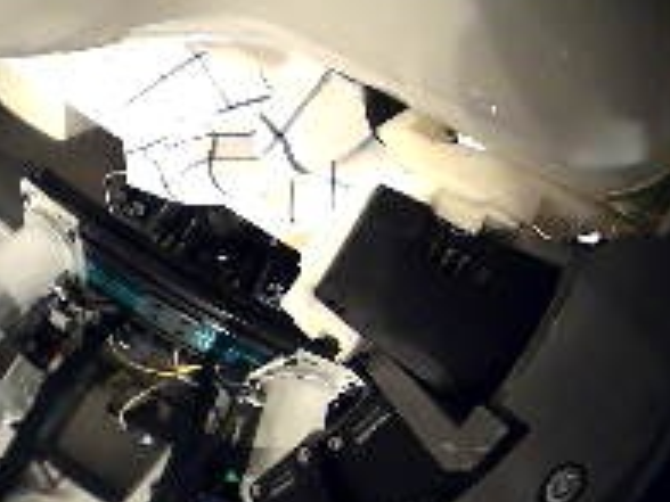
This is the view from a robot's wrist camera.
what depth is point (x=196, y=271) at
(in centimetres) ~31.7 cm
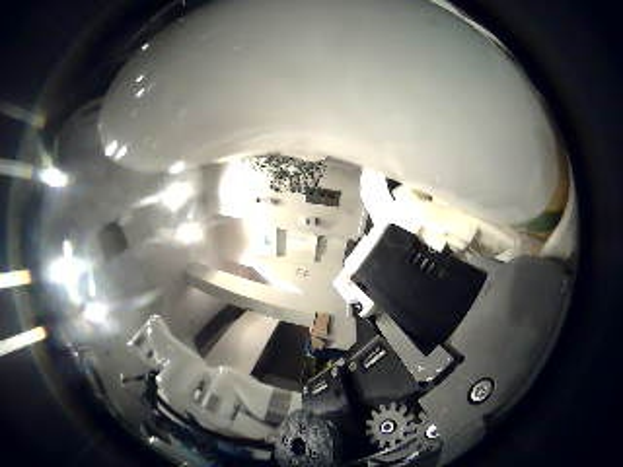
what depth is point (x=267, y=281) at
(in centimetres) ~352.7 cm
